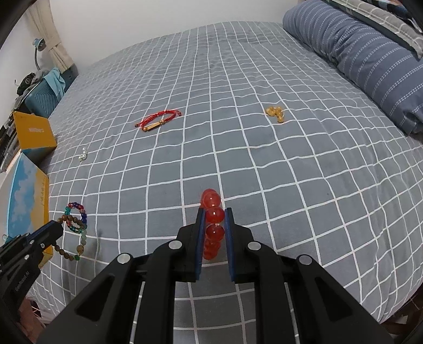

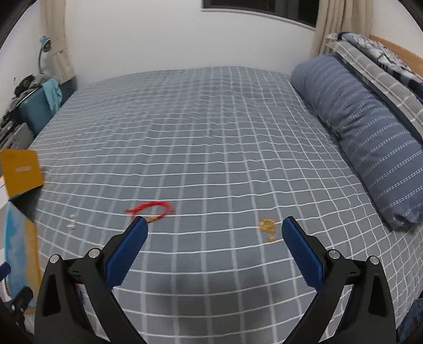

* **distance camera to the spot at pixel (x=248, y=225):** 285 millimetres
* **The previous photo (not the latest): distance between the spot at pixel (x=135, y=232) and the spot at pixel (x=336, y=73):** 700 millimetres
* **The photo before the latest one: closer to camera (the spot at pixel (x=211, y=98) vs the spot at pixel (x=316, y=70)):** the spot at pixel (x=211, y=98)
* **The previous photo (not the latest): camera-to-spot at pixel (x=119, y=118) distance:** 358 millimetres
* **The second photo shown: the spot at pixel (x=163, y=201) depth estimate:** 318 millimetres
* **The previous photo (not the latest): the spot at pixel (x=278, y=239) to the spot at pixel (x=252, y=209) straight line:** 45 millimetres
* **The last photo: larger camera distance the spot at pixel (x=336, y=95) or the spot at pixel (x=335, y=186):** the spot at pixel (x=336, y=95)
